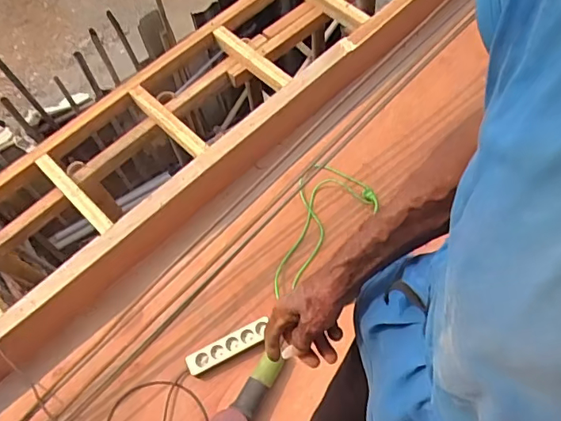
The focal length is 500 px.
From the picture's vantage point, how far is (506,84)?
0.24m

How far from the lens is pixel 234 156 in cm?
181.4

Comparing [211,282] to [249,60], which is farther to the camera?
[249,60]

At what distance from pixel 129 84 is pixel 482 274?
1845mm

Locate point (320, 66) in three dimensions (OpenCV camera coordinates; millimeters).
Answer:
(149, -537, 1871)

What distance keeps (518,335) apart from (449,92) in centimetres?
160.4

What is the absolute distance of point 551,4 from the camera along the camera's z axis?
20.8 cm

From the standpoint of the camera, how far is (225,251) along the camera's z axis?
1.47 m

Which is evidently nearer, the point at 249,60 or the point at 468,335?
the point at 468,335

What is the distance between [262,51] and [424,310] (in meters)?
1.80

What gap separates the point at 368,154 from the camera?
1.63 meters

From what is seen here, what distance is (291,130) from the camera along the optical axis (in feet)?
6.53

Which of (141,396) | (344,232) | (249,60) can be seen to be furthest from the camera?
(249,60)

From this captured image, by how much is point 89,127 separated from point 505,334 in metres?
1.86

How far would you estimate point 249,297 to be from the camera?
4.907 feet

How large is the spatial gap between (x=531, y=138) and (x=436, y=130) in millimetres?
1612

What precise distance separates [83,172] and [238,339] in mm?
869

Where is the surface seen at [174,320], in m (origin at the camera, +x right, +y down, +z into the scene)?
(-0.302, 0.313, 1.430)

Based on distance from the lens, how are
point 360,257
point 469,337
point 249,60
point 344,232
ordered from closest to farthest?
1. point 469,337
2. point 360,257
3. point 344,232
4. point 249,60

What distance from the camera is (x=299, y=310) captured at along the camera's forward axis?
0.56 meters

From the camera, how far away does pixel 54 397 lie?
1341mm

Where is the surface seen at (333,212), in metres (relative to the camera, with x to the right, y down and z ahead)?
(0.166, 0.006, 1.552)

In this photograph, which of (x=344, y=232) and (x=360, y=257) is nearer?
(x=360, y=257)
